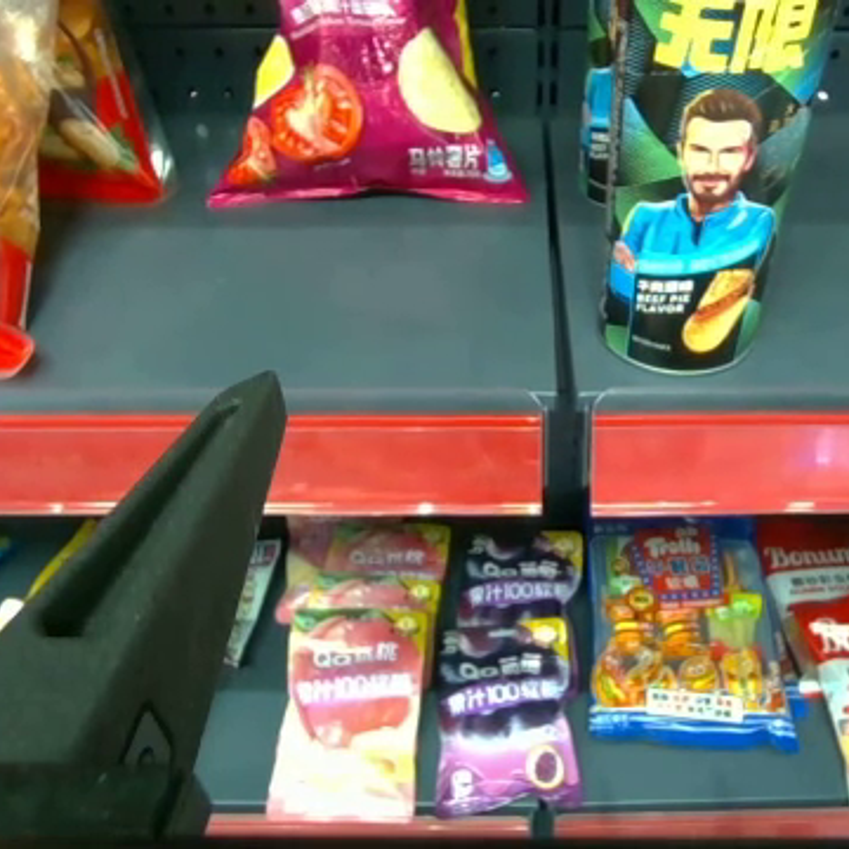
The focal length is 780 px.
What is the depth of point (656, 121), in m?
0.245
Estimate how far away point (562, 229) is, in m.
0.393
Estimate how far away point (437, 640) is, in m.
0.668
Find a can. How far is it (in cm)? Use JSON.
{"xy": [715, 57], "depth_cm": 22.5}
